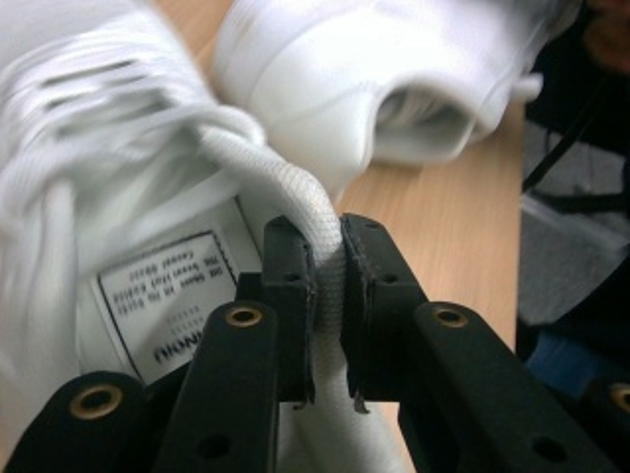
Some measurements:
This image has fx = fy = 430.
Relative to the camera, the spot at (493, 44) sits at a depth of 221 mm.
The estimated depth of the spot at (526, 349) from the camera is 345 mm.
The Euclidean distance from the spot at (530, 209) to the spot at (526, 349) measures 971 mm.
Between the spot at (479, 217) and the spot at (623, 322), the lens is nearest to the spot at (479, 217).
